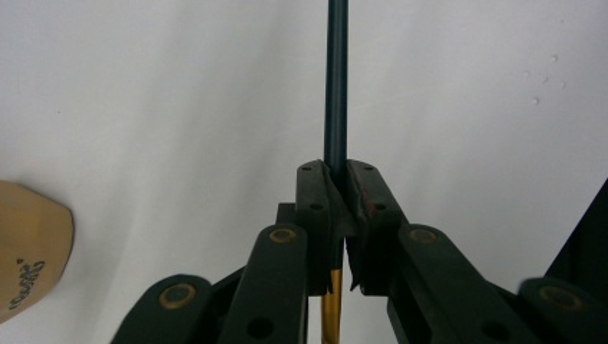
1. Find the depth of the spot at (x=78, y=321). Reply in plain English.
Approximately 21.8 cm.
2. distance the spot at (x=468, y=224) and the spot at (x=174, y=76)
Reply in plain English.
The distance is about 19.4 cm.
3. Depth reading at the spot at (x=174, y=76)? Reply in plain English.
The spot at (x=174, y=76) sits about 18.2 cm away.
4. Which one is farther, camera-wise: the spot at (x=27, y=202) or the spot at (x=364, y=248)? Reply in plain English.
It's the spot at (x=27, y=202).
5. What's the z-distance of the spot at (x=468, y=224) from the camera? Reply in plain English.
Roughly 18.4 cm from the viewpoint.
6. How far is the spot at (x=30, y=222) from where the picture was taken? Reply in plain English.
Roughly 17.4 cm.
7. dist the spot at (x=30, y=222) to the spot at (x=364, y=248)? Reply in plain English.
I'd say 19.5 cm.
